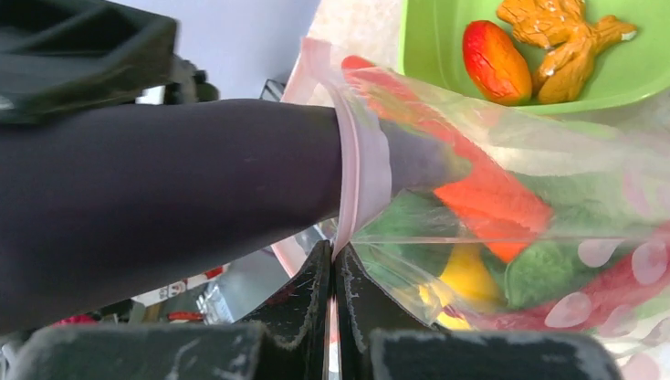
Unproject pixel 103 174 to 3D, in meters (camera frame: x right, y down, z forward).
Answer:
(-0.052, -0.003, 0.090)

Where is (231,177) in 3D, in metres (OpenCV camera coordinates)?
(-0.029, -0.003, 0.111)

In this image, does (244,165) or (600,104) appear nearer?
(244,165)

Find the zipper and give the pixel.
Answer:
(363,165)

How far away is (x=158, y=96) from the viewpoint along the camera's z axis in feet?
0.495

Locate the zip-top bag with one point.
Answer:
(597, 234)

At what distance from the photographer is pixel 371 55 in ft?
1.937

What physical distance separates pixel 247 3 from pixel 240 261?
1.679 feet

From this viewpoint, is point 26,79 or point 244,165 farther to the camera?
point 244,165

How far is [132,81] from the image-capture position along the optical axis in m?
0.115

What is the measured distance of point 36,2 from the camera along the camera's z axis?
0.431 ft

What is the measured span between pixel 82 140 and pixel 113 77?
0.024m

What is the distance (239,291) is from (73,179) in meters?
0.815

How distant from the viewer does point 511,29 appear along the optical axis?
1.385ft

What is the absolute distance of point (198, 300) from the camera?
0.988 metres

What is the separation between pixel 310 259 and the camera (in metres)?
0.120

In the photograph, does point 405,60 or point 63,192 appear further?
point 405,60

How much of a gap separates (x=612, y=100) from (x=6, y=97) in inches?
14.30

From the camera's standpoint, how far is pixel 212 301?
95.3 centimetres
